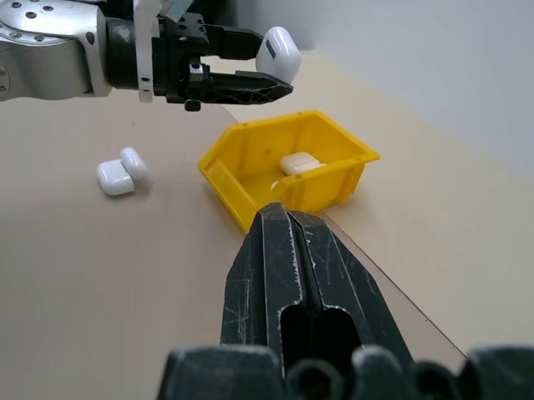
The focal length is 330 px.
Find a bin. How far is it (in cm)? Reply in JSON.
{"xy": [288, 167], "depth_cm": 42.1}
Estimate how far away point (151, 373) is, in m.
0.240
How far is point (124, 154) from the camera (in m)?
0.377
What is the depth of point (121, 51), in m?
0.241
